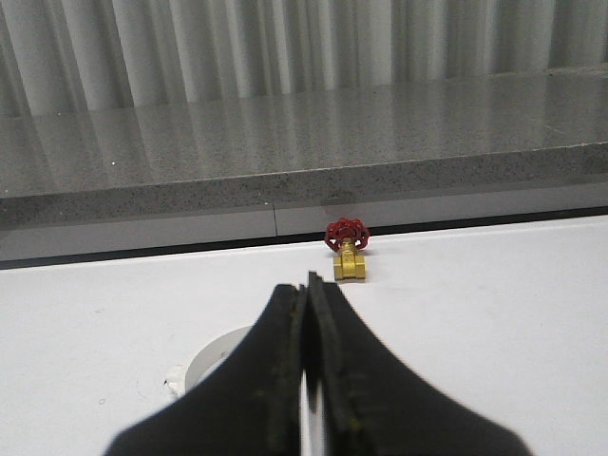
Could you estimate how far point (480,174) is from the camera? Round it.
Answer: Approx. 56cm.
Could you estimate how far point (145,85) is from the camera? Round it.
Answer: Approx. 113cm.
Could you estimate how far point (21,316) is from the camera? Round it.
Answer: Approx. 50cm.
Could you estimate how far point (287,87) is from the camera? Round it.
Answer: Approx. 112cm.
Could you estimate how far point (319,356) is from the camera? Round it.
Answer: Approx. 9cm.
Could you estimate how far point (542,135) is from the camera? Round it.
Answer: Approx. 59cm.
